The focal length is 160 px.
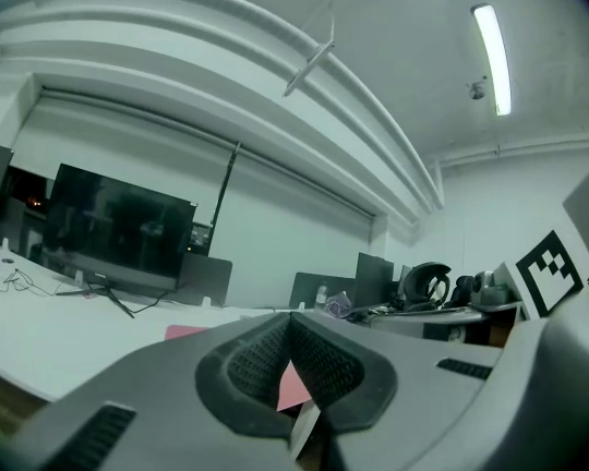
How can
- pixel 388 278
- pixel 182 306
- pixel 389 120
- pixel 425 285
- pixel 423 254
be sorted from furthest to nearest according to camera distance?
pixel 423 254
pixel 388 278
pixel 389 120
pixel 182 306
pixel 425 285

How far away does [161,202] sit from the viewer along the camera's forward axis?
520 millimetres

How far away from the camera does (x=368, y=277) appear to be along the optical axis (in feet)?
3.114

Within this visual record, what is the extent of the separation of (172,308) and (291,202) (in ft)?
3.643

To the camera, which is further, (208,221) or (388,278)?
(388,278)

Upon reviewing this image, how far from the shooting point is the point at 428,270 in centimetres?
52.9

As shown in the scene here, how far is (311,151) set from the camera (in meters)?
1.230

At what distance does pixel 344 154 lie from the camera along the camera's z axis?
4.353ft

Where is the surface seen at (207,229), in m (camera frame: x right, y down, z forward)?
(-0.566, -0.038, 1.008)

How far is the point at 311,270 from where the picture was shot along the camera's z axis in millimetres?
1482

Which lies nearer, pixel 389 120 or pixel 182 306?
pixel 182 306

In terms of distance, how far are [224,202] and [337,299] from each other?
108.8 centimetres

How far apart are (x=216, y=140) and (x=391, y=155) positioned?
1.403 m

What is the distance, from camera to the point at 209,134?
3.133ft

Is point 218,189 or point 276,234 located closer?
point 218,189

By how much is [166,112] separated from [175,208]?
82.3 centimetres

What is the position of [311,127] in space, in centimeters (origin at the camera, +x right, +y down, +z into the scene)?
(12.8, -80.1, 108.9)

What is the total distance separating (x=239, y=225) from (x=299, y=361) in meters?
1.119

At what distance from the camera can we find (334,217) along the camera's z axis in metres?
1.665

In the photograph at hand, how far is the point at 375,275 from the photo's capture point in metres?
1.019

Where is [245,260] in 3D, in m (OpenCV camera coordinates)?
(-0.345, 0.176, 1.149)

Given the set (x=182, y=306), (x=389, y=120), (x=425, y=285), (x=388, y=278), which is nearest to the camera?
(x=425, y=285)

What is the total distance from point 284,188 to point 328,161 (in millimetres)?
449
